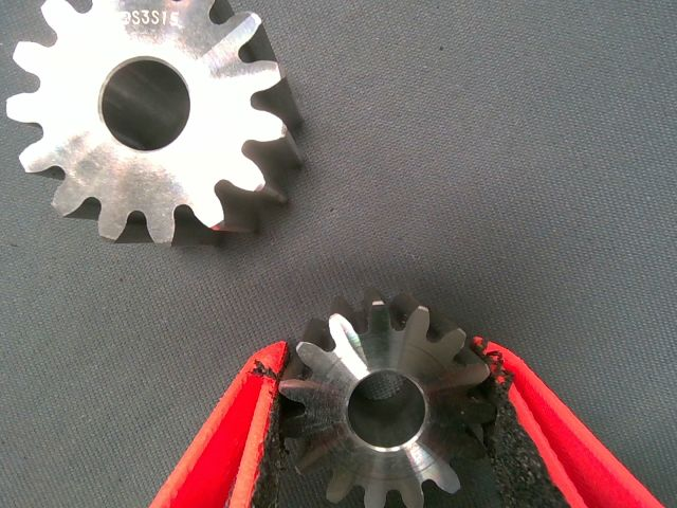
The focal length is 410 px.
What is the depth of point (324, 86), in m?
0.098
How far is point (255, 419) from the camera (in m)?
0.071
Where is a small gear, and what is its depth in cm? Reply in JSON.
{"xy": [388, 415], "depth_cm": 8.4}
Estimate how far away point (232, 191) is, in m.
0.074
